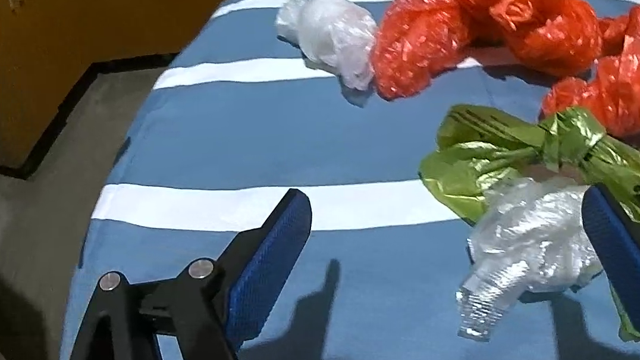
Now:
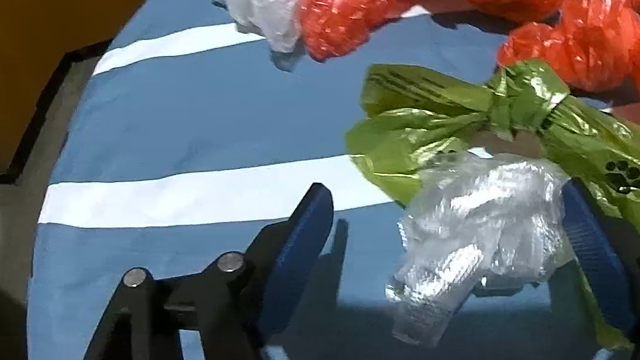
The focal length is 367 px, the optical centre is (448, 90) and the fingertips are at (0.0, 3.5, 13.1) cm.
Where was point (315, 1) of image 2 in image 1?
[387, 47]
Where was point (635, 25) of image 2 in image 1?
out of view
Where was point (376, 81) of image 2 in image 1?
[454, 117]
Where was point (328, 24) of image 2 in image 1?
[398, 69]
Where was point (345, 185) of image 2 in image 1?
[417, 204]
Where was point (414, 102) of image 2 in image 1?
[481, 137]
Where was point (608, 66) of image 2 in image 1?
[633, 114]
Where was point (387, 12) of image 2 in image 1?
[446, 62]
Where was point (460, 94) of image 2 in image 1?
[520, 132]
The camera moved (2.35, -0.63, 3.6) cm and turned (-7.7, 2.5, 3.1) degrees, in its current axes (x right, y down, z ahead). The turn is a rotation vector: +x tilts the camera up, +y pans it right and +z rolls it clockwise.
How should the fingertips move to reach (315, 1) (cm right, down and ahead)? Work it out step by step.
Same point in image 1: (387, 47)
Lens distortion: too large to triangulate
Depth by eye ≈ 19.9 cm
Right of the camera ≈ -7.7 cm
Down from the camera ≈ -5.1 cm
From the fingertips = (right, down, depth) - fingertips = (-7.7, -5.1, 19.9) - (0.0, 3.5, 13.1) = (-7.7, -8.6, 6.8) cm
If I closed now, would that point be between the fingertips? no
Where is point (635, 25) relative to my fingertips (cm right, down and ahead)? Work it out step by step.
Same point in image 1: out of view, so can't triangulate
Depth by eye ≈ 16.3 cm
Right of the camera ≈ 9.2 cm
Down from the camera ≈ -3.2 cm
From the fingertips = (right, down, depth) - fingertips = (9.2, -3.2, 16.3) - (0.0, 3.5, 13.1) = (9.2, -6.7, 3.2) cm
If I closed now, would that point be between the fingertips? no
